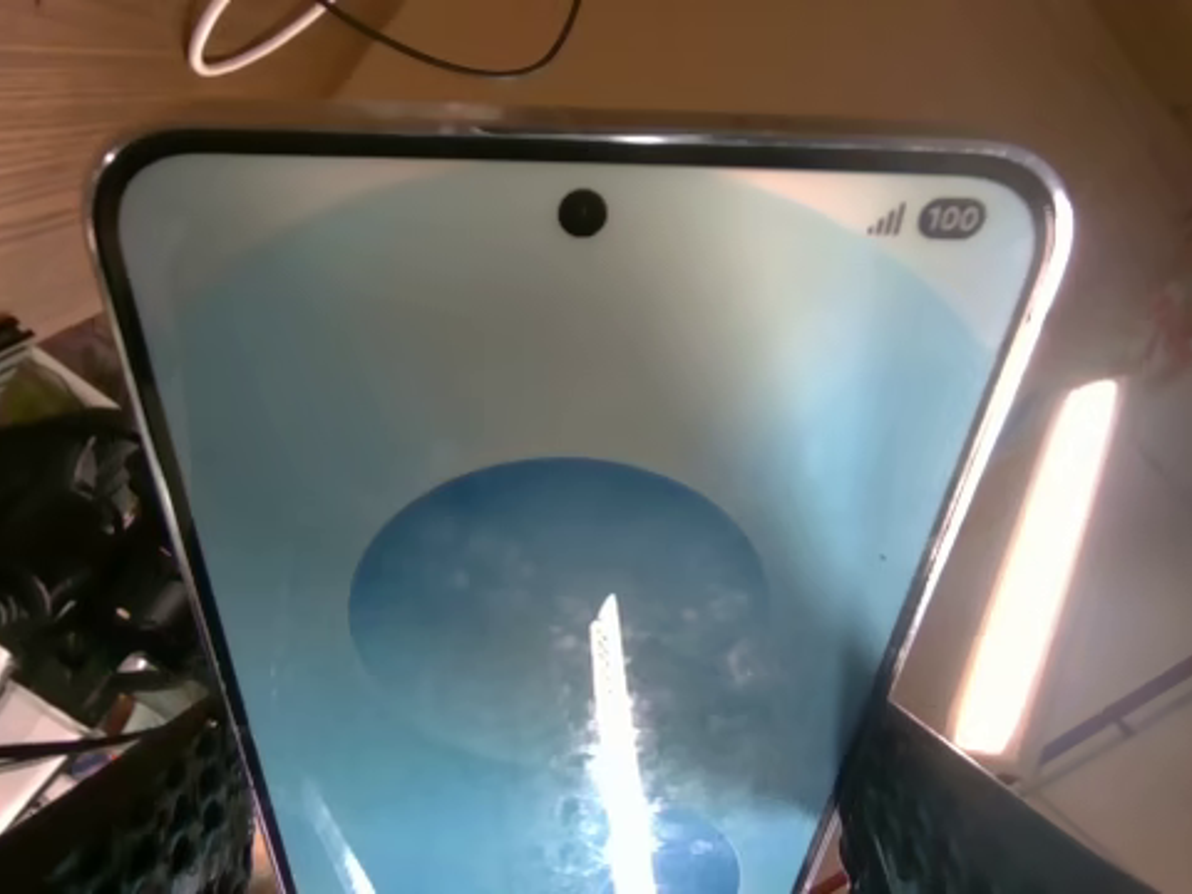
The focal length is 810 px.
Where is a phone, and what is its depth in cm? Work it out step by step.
Location: (574, 381)
Endpoints: (165, 505), (964, 505)
Span in pixels = 964 - 165 = 799 px
True span ≈ 7.4 cm
Depth = focal length × true span / span in pixels = 810 × 7.4 / 799 = 7.5 cm
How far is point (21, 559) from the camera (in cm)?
42.8
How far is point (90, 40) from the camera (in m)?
0.39
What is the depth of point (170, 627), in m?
0.44
